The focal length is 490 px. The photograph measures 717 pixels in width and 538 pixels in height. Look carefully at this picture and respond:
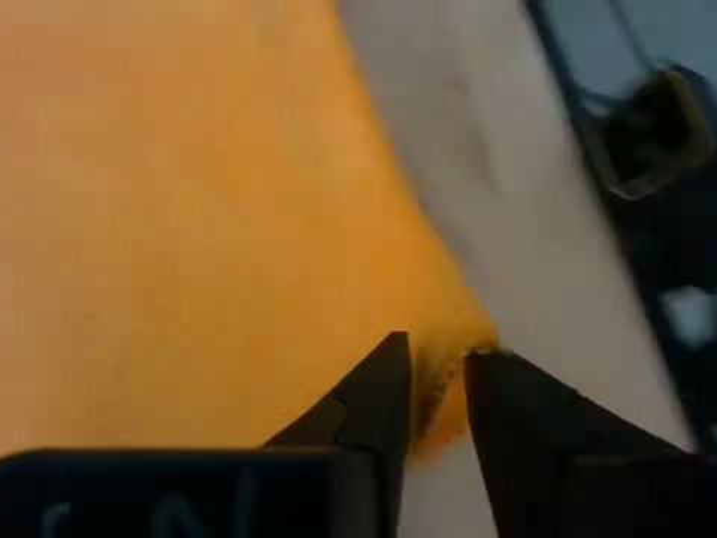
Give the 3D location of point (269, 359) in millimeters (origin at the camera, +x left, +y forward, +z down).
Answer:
(24, 134, 25)

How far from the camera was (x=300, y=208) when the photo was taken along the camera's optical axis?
0.515 feet

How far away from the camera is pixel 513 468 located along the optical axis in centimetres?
7.2

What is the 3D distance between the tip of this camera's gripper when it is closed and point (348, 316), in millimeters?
45

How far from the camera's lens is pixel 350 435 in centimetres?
6.1

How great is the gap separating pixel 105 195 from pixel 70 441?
0.212 ft

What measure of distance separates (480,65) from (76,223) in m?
0.186

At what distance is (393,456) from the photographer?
0.073 m

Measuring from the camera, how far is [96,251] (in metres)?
0.131

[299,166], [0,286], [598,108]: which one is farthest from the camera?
[598,108]

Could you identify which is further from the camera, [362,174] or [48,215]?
[362,174]

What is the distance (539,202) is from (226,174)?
12.9 centimetres

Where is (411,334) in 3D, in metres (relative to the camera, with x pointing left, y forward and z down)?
(-0.017, 0.149, 0.020)

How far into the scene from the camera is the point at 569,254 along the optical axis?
196 mm

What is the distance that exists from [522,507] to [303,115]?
0.143 m

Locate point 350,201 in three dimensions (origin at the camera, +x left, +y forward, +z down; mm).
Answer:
(2, 164, -23)

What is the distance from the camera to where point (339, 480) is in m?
0.036

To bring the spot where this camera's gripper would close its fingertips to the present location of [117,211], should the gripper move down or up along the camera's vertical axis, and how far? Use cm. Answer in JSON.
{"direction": "up", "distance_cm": 3.6}

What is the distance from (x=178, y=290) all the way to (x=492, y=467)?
9.3cm

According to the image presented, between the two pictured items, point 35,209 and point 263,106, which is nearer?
point 35,209

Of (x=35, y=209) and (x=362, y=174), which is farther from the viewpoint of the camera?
(x=362, y=174)

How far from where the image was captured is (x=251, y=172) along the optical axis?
157mm

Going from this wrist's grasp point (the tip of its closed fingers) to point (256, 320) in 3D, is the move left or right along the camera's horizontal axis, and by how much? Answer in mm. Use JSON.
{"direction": "left", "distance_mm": 47}

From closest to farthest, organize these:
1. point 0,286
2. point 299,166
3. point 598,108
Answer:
point 0,286
point 299,166
point 598,108

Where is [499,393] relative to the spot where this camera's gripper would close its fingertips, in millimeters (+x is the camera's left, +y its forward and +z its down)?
(-3, -32, 0)

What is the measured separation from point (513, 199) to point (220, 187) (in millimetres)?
116

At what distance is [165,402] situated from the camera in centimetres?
12.2
